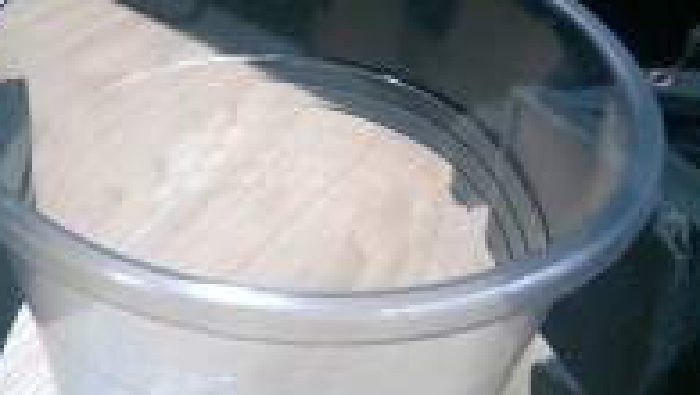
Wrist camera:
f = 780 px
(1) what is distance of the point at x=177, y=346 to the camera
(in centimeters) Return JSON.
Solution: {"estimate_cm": 6.3}
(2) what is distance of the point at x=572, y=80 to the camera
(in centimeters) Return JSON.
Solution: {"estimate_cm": 9.2}
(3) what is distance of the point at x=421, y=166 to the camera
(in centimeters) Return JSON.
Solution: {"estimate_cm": 12.8}
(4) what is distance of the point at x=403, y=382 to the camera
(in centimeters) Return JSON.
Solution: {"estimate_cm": 6.8}
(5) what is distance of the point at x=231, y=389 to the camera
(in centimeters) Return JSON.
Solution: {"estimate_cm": 6.7}
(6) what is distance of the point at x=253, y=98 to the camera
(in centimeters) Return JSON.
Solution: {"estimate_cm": 13.5}
